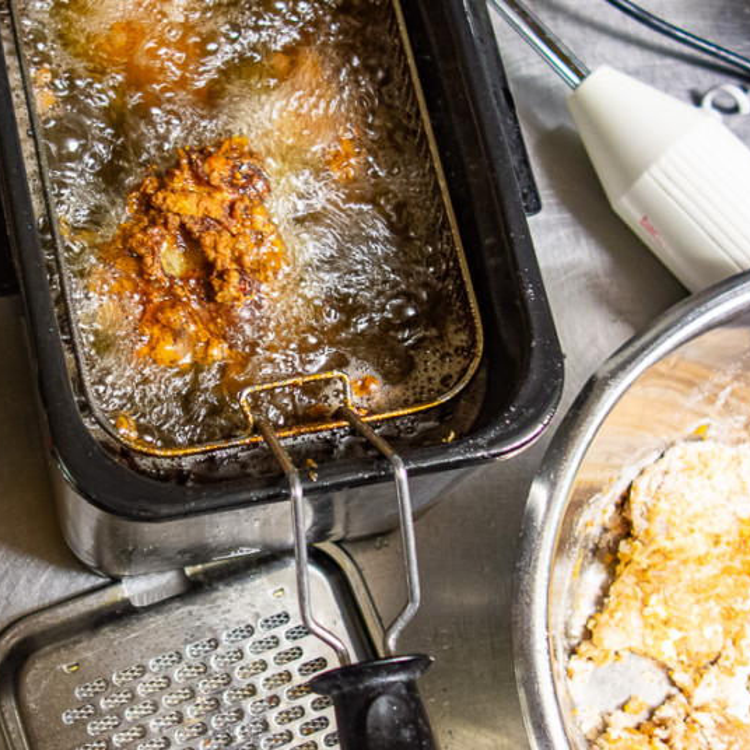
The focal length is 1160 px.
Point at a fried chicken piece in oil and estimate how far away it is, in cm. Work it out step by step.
Position in the image: (193, 252)
Edges: (146, 356), (241, 137)
Size in the image = √((241 - 146)² + (356 - 137)²) = 239 px
True size ≈ 10.8 cm
Distance = focal length × true size / size in the image = 1160 × 10.8 / 239 = 52.4 cm
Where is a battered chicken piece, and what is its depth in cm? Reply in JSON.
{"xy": [731, 561], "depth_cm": 59.6}
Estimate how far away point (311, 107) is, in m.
0.55
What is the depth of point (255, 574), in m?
0.59
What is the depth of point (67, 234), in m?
0.51
